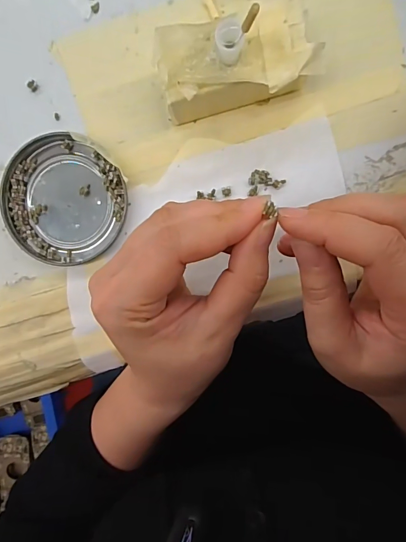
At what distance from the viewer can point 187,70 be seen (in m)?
0.21

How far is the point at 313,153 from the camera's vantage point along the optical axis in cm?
23.8

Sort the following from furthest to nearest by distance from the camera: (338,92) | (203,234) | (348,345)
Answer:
(338,92) → (348,345) → (203,234)

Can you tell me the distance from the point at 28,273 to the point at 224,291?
0.498 ft

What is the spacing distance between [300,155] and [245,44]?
0.07 metres

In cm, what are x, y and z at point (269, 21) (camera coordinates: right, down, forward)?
(3.5, -12.7, 20.7)

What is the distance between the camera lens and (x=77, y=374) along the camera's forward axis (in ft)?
0.86

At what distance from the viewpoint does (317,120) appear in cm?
23.7

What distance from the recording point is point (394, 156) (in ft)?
0.77

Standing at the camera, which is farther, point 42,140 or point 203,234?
point 42,140

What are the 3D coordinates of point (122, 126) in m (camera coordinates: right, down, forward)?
(-0.051, -0.090, 0.248)

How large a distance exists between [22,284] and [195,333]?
14.4 cm

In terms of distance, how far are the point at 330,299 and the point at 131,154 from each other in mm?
154

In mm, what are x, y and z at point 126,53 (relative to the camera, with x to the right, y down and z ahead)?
(-47, -133, 247)

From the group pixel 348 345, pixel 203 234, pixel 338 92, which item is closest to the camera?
pixel 203 234

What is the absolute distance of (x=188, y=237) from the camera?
0.509 feet

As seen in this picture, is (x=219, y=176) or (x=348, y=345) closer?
(x=348, y=345)

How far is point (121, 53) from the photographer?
0.25 meters

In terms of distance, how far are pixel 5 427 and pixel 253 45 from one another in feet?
1.94

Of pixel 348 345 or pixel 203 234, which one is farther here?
pixel 348 345

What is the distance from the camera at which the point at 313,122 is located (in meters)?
0.24

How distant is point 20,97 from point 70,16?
0.06m

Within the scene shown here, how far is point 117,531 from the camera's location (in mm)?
214
